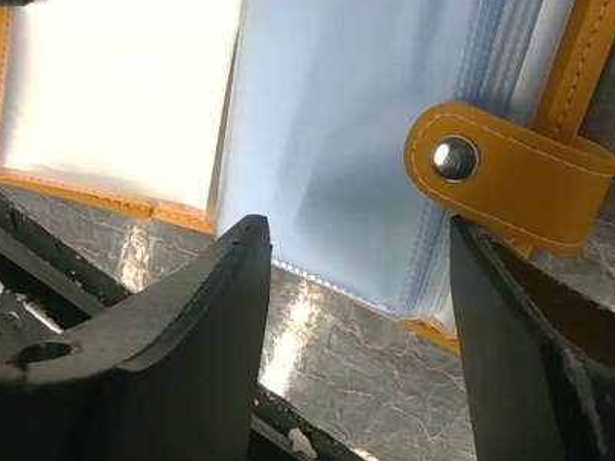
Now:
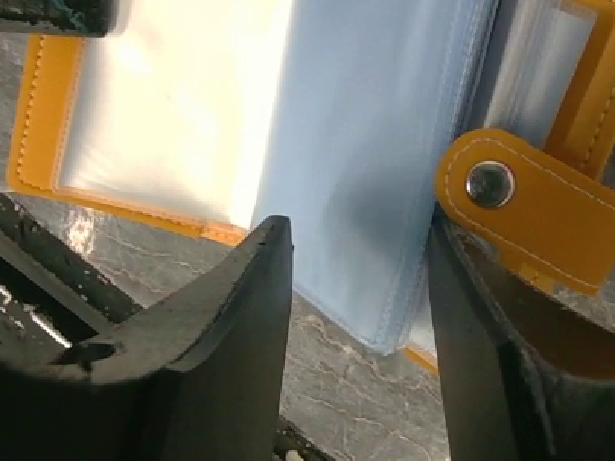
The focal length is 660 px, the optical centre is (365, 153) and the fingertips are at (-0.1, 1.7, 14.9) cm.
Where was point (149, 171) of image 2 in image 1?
[93, 150]
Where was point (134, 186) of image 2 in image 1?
[78, 166]
